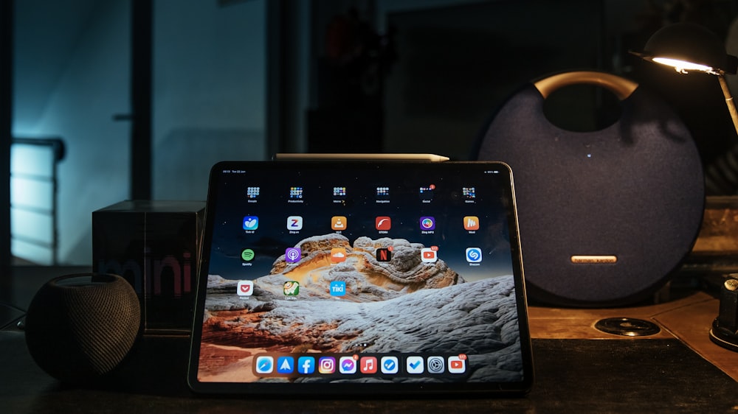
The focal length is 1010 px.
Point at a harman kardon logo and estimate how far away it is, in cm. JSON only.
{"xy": [594, 259], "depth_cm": 109.9}
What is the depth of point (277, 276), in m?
0.934
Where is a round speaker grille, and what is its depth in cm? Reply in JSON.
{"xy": [83, 325], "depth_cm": 87.7}
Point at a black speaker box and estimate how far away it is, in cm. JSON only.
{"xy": [599, 193], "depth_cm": 110.4}
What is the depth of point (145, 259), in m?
1.013
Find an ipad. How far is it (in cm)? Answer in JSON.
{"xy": [359, 281], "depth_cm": 93.5}
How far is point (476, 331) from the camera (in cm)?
89.7
